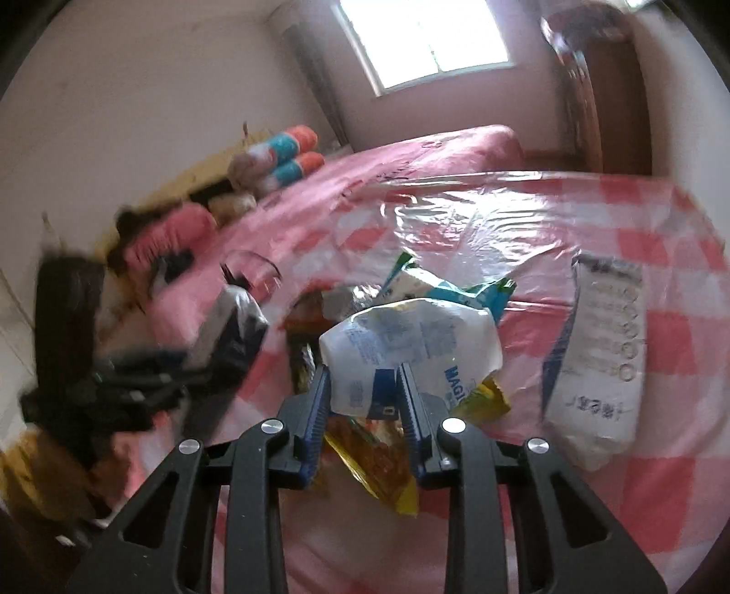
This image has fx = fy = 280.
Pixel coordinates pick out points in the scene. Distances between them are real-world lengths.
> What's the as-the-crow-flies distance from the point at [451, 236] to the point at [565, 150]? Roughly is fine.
2.4 metres
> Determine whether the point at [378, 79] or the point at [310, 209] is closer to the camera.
the point at [310, 209]
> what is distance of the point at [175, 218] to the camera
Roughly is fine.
1.4 metres
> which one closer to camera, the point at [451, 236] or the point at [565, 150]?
the point at [451, 236]
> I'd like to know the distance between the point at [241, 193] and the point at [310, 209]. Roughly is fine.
1.2 metres
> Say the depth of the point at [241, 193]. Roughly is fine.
1.8 metres
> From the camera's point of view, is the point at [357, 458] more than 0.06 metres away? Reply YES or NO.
YES
